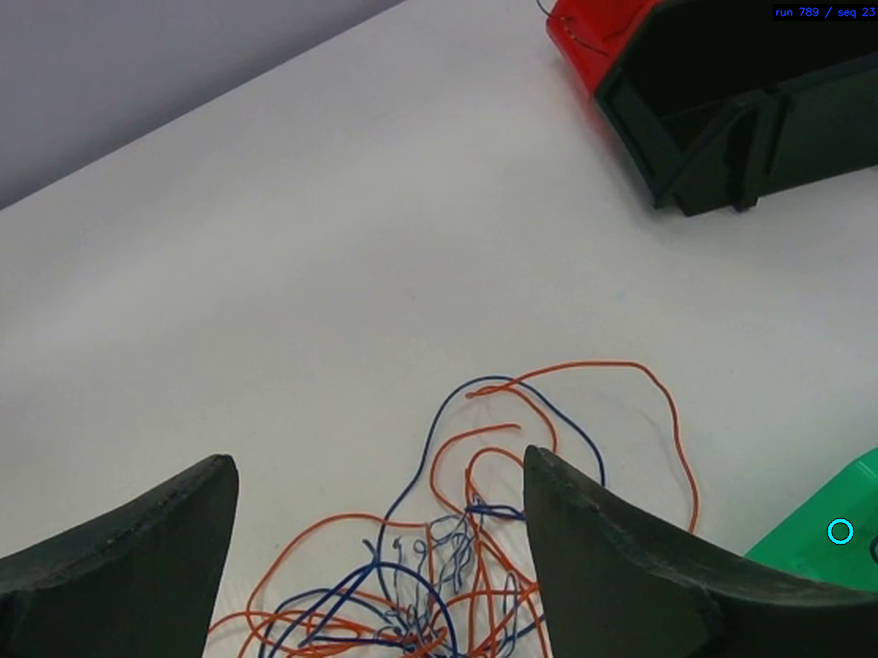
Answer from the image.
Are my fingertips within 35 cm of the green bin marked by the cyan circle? yep
